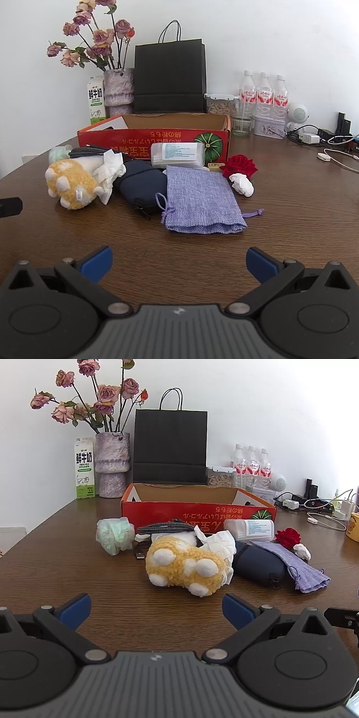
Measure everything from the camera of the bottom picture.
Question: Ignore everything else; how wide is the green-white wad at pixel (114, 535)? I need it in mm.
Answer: 64 mm.

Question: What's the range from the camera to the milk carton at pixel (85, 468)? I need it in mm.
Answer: 697 mm.

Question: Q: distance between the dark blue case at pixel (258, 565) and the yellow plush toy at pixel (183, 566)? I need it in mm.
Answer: 116 mm.

